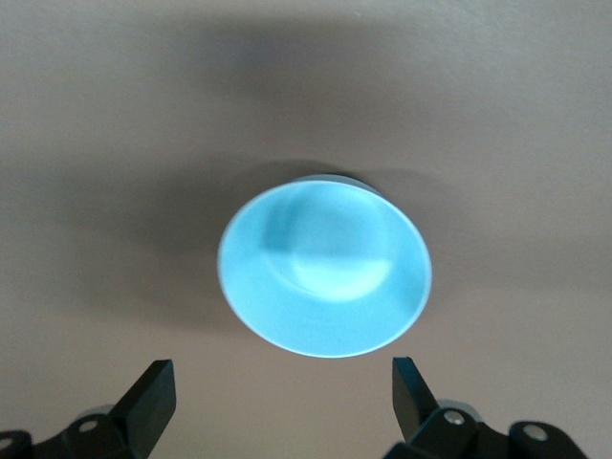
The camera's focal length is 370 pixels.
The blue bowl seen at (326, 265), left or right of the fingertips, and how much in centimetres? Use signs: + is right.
2.4

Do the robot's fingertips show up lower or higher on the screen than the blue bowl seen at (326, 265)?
lower

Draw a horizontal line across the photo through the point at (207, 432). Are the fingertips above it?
yes

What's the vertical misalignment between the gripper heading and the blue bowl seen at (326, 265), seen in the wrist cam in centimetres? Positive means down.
-2.6

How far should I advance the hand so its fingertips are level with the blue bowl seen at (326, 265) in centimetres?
9.4

